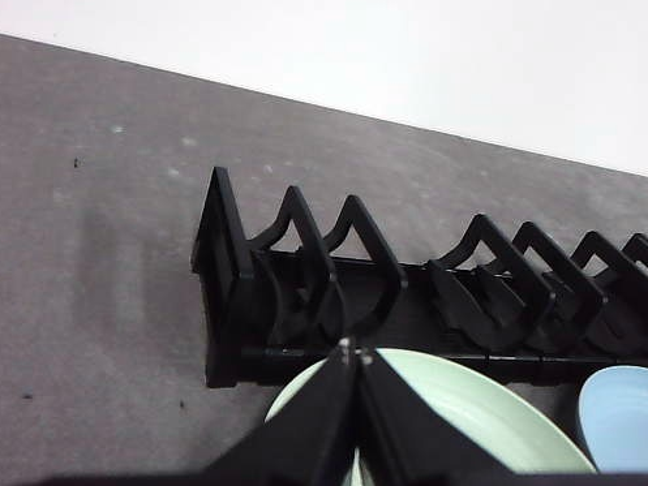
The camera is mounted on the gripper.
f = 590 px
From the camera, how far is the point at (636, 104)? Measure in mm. 959 millimeters
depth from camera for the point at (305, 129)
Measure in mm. 718 millimeters
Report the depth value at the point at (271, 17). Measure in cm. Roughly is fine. 74 centimeters
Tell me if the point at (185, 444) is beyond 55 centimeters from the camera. No
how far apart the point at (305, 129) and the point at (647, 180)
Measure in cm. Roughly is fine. 66 centimeters
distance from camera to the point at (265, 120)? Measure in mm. 701 millimeters
